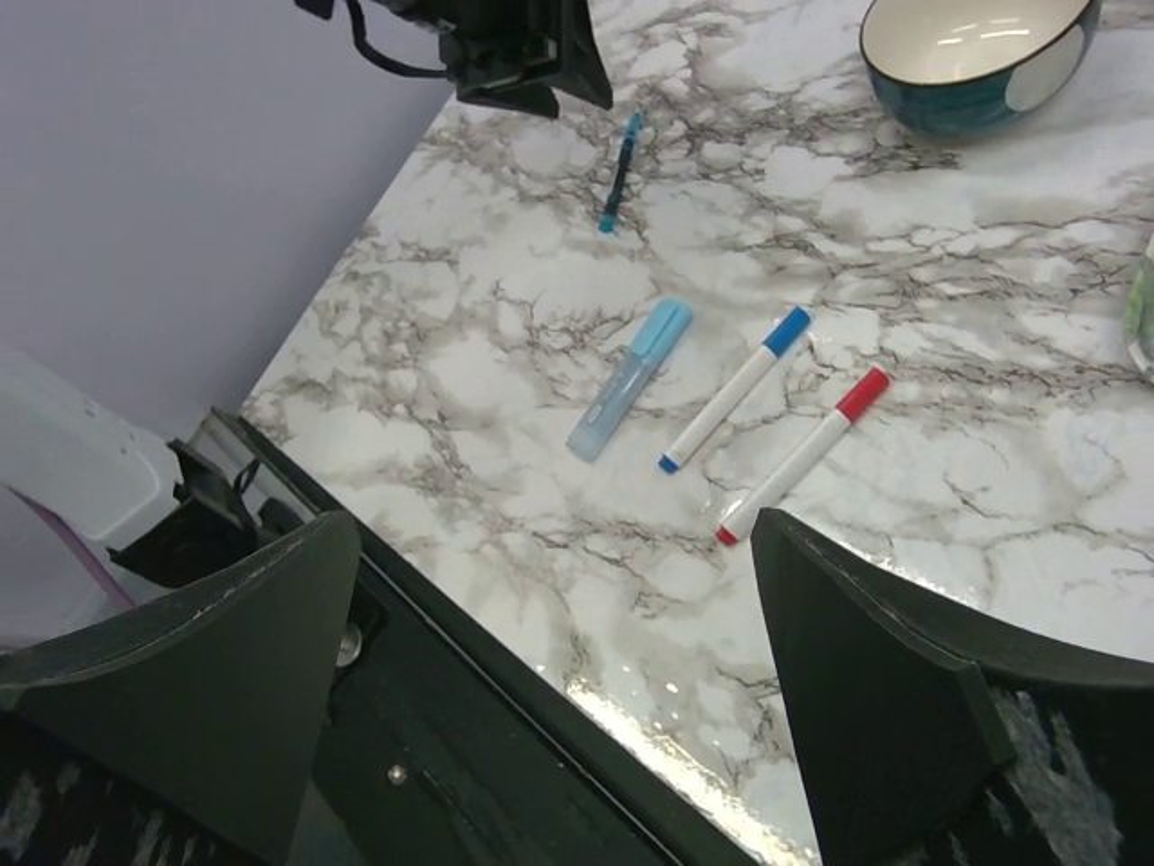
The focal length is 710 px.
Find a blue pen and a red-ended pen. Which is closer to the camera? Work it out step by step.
Blue pen: pixel (671, 316), depth ≈ 45.0 cm
Red-ended pen: pixel (815, 446), depth ≈ 37.1 cm
Comparison: 37.1 < 45.0
Answer: red-ended pen
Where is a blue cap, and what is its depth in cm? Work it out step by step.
Location: (796, 323)
Endpoints: (769, 349), (806, 312)
Size in pixels = sqrt((806 - 769)^2 + (349 - 312)^2) = 52 px
Actual size ≈ 3.0 cm
Distance = focal length * actual size / size in pixels = 710 * 3.0 / 52 = 41.0 cm
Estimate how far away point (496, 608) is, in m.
0.446
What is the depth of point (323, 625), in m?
0.129
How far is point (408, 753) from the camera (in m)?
0.433
